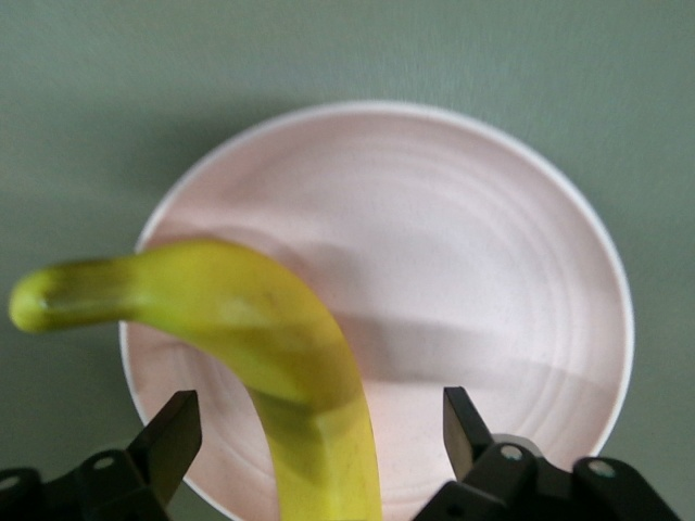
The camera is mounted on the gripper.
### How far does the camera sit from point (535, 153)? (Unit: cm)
Approximately 16cm.

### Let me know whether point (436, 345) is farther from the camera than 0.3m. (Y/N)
N.

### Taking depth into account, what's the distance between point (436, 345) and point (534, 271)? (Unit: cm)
Approximately 5cm.

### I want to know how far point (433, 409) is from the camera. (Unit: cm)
Approximately 19cm.

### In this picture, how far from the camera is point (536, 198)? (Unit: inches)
Approximately 6in.

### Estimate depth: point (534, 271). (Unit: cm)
Approximately 17cm.

